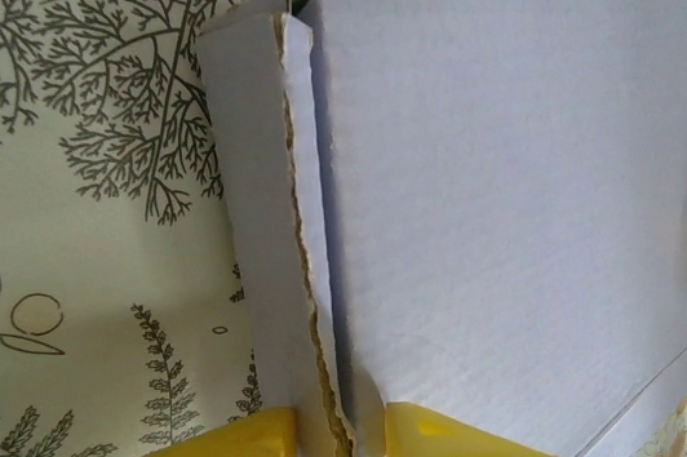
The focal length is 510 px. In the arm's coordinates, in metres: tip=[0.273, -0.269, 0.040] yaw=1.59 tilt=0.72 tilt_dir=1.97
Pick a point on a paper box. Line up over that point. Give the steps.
Paper box: pixel (474, 173)
Where the gripper would land: (340, 430)
Offset right in the image: about 0.027 m
Offset up in the image: about 0.046 m
Image right, in the arm's axes = (cos(yaw), sin(yaw)) = (cos(1.59), sin(1.59)) = (-0.019, 1.000)
Image up, in the arm's axes = (-sin(yaw), cos(yaw)) = (-1.000, -0.019)
Move = offset right * image right + offset up * image up = 0.027 * (-0.019, 1.000) + 0.046 * (-1.000, -0.019) = (-0.047, 0.026) m
Goal = tip + move = (0.273, -0.269) + (-0.047, 0.026) = (0.226, -0.243) m
Distance to move = sqrt((-0.047)^2 + 0.026^2) = 0.054 m
Lined up before the move (within 0.02 m)? 0.054 >= 0.02, so no
